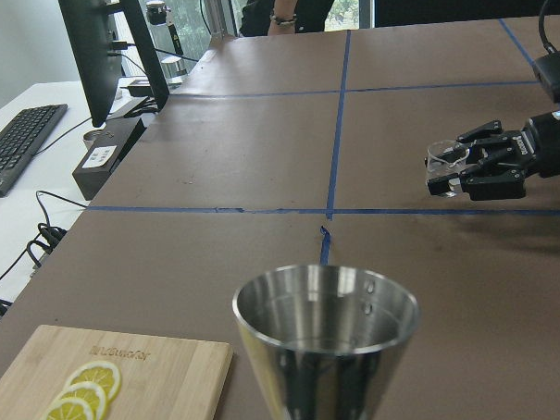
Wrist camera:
Q1. How far apart are the point at (99, 90) and the point at (280, 127) in real space, point to point? Measure in cm.
A1. 37.3

Q2. What depth would a depth sensor at the camera report for the point at (113, 15)? Measure in cm.
A2. 103.6

Q3. The point at (99, 90) vs the point at (99, 325): is the first one farther from the camera?
A3. yes

Q4. The point at (146, 73) from the point at (99, 325), distance? Measure in cm.
A4. 72.8

Q5. Between the point at (155, 317) and the point at (146, 73), which is nearer the lens?
A5. point at (155, 317)

Q6. Quick check: how far is the point at (155, 317) from the point at (113, 15)? Measure in cm.
A6. 82.8

Q7. The point at (280, 127) vs the point at (527, 332), which is nearer the lens?
A7. point at (527, 332)

